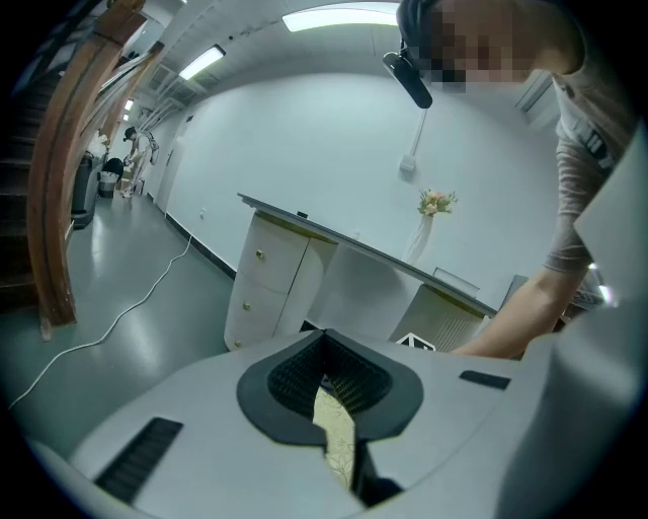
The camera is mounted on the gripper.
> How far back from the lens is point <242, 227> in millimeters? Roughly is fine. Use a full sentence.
From the viewpoint of this photo, point <242, 227> is 1205 mm away.
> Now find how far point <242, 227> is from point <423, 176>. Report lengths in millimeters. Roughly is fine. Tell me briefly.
Straight-line distance, point <423, 176> to point <242, 227>: 1397 mm.
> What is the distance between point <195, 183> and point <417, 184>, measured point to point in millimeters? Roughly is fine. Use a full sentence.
A string stretched from point <195, 183> to point <417, 184> would measure 2252 mm.
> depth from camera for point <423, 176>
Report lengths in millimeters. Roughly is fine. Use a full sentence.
Seen from the camera, point <423, 176> lies at a depth of 784 mm.
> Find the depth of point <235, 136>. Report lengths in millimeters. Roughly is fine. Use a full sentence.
Along the camera's viewing axis, point <235, 136> is 1205 mm out.
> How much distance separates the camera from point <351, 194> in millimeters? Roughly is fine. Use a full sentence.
Point <351, 194> lies at roughly 925 mm from the camera.
